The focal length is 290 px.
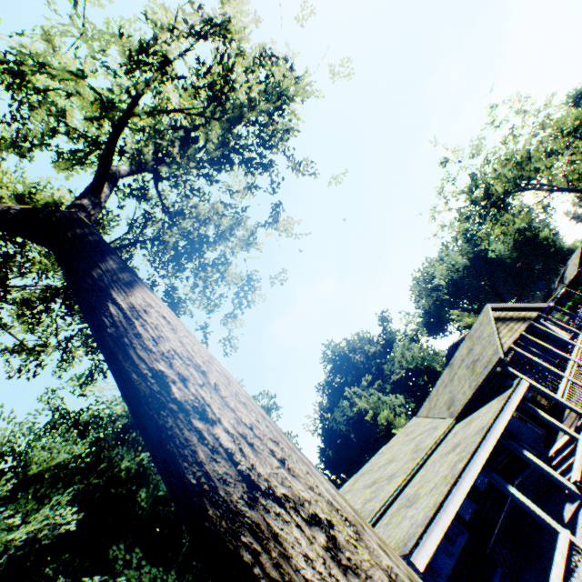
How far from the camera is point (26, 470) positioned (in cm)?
2639

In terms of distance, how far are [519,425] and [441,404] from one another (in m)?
3.82

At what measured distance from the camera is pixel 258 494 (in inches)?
39.6

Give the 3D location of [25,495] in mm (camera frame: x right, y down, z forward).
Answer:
(-21919, 16881, 24062)

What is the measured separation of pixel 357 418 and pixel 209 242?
4566 centimetres

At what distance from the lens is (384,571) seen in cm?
88

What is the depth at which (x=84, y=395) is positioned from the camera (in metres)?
35.7

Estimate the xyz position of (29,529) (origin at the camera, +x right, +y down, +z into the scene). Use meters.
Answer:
(-20.14, 18.39, 22.42)

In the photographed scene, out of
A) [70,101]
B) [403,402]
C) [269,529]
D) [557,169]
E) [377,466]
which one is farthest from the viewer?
[403,402]

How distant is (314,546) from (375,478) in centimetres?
1632

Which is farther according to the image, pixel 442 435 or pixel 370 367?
pixel 370 367

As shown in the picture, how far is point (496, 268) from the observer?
7619cm

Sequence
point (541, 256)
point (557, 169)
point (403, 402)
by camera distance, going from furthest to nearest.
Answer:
point (541, 256) > point (403, 402) > point (557, 169)

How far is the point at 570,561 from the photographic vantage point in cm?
726

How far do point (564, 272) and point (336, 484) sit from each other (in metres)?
62.0

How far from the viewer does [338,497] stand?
1.12 meters

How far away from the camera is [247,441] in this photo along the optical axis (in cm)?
117

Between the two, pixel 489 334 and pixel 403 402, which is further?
pixel 403 402

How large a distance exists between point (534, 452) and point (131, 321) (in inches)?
810

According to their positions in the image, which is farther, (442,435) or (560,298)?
(560,298)

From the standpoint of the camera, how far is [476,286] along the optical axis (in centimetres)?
7525

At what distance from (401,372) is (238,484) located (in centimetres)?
5150

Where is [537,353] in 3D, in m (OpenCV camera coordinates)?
(17.38, 4.38, 20.48)
